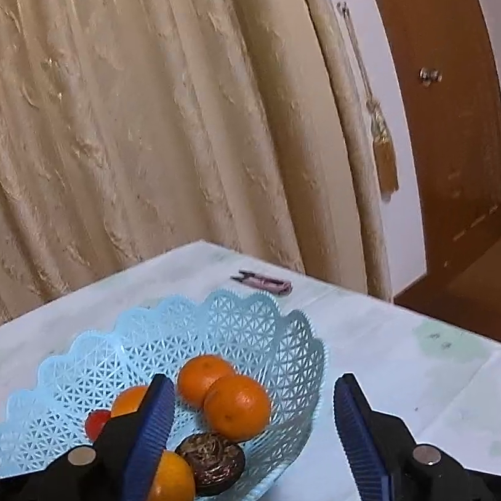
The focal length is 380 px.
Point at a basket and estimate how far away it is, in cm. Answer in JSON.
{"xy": [273, 347], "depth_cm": 24.8}
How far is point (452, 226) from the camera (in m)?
1.551
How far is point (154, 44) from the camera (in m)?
0.662
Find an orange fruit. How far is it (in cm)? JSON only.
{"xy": [236, 405], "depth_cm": 20.2}
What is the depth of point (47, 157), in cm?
67.1
